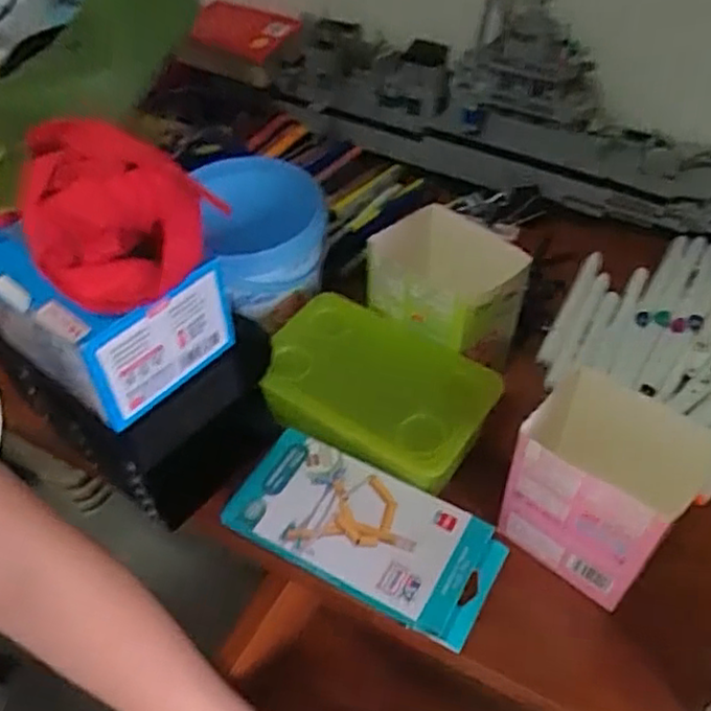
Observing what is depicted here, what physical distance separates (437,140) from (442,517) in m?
0.44

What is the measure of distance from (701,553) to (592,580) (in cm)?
9.4

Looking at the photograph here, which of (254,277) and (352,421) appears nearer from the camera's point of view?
(352,421)

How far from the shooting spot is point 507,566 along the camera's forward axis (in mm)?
492

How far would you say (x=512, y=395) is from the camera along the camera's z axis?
0.60 meters

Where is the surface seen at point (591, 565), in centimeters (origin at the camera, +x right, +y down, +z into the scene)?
(15.3, 13.6, 44.3)

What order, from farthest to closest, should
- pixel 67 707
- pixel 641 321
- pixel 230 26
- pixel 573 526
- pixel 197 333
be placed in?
pixel 67 707 → pixel 230 26 → pixel 641 321 → pixel 197 333 → pixel 573 526

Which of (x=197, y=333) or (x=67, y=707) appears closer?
(x=197, y=333)

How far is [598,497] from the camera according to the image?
39.5cm

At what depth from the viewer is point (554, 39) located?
26.08 inches

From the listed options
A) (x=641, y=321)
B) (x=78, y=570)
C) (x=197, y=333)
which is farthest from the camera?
(x=641, y=321)

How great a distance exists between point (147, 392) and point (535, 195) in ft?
1.45

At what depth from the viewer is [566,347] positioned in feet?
2.03

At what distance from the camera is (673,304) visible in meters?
0.63

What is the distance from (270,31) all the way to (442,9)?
1.094 feet

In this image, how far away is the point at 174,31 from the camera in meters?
0.87

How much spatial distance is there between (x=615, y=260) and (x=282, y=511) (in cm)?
45.3

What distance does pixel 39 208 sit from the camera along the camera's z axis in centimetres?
40.1

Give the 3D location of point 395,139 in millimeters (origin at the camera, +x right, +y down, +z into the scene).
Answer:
(45, -241, 794)

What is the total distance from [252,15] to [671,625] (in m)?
0.81

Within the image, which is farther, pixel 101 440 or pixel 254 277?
pixel 254 277

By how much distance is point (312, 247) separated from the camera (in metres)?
0.57

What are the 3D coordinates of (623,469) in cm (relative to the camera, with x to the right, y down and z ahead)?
(15.0, 6.4, 38.4)
